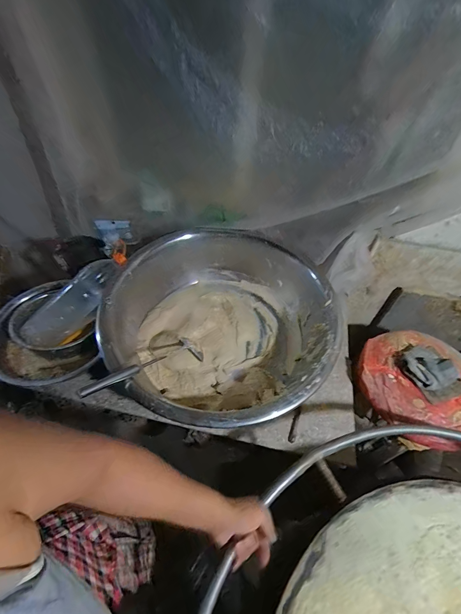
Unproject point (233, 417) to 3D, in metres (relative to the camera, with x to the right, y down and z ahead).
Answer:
(0.005, 0.217, 0.566)

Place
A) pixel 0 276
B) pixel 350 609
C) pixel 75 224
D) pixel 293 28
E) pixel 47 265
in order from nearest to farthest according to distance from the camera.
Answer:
1. pixel 350 609
2. pixel 293 28
3. pixel 75 224
4. pixel 47 265
5. pixel 0 276

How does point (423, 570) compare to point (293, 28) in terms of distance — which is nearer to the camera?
point (423, 570)

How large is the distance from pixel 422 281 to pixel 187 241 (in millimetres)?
747

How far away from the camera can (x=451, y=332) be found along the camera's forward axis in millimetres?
996

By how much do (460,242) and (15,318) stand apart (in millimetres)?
1244

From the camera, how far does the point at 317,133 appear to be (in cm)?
65.4

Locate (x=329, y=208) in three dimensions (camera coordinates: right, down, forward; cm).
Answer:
(26.5, -26.4, 77.3)

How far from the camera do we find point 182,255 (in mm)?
919

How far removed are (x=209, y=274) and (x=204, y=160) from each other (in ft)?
1.145

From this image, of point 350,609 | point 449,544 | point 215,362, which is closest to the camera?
point 350,609

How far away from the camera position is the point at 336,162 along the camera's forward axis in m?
0.693

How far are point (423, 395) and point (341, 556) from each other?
45.9 cm

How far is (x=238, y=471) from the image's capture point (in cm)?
109.8

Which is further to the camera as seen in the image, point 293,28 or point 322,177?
point 322,177

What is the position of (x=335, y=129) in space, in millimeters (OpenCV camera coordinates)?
(233, -394, 639)

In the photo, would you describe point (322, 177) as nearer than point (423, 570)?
No

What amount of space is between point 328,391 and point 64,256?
0.858 meters

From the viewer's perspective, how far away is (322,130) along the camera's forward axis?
0.648 metres

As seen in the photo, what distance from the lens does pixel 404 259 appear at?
0.860 meters

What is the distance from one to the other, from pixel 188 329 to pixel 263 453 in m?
0.612

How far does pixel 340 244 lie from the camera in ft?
2.684

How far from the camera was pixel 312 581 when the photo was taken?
0.406 metres
